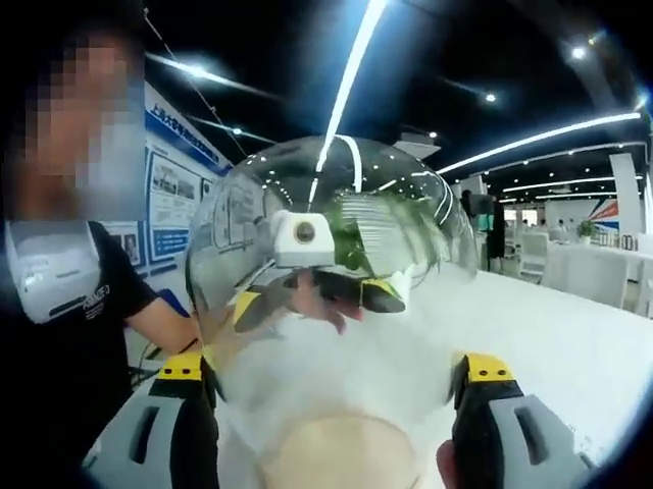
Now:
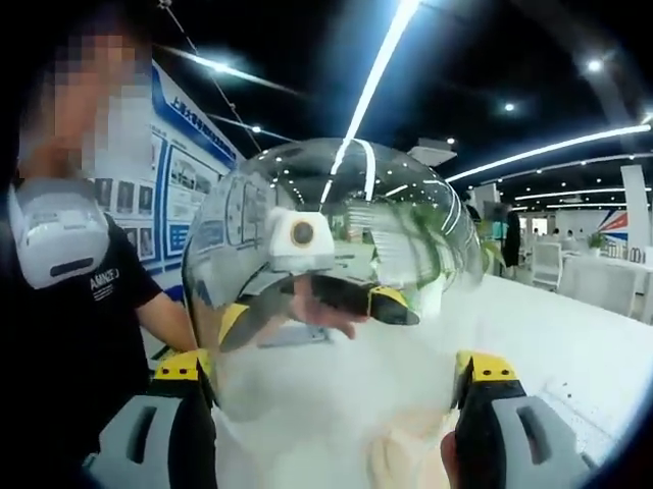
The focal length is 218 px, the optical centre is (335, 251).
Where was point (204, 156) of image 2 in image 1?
[186, 160]
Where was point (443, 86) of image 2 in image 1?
[422, 79]
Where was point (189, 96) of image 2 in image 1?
[169, 102]
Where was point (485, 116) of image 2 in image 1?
[467, 108]
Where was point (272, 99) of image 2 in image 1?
[252, 101]
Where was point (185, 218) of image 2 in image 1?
[168, 223]
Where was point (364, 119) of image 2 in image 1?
[344, 116]
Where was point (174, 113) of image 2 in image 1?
[155, 120]
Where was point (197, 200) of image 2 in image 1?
[179, 204]
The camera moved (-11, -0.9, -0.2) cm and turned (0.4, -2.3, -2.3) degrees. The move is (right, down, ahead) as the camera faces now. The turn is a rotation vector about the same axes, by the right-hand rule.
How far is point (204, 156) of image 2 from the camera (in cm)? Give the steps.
In image 1: (186, 160)
Lens distortion: too large to triangulate
Estimated depth: about 216.8 cm
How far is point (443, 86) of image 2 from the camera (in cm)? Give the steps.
In image 1: (422, 79)
Lens distortion: too large to triangulate
Estimated depth: about 182.7 cm
